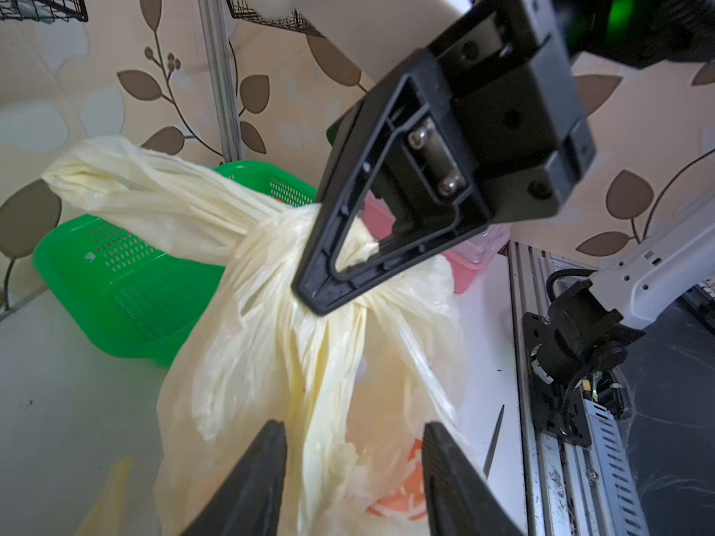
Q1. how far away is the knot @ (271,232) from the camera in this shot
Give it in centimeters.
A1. That's 10.6 cm.

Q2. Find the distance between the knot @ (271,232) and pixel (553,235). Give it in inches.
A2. approx 28.4 in

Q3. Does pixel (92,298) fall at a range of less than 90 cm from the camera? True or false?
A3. True.

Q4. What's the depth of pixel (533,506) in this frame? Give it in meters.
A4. The camera is 0.337 m from pixel (533,506).

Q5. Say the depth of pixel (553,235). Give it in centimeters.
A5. Its depth is about 65.9 cm.

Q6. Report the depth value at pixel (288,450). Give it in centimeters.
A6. Somewhere near 9.8 cm.

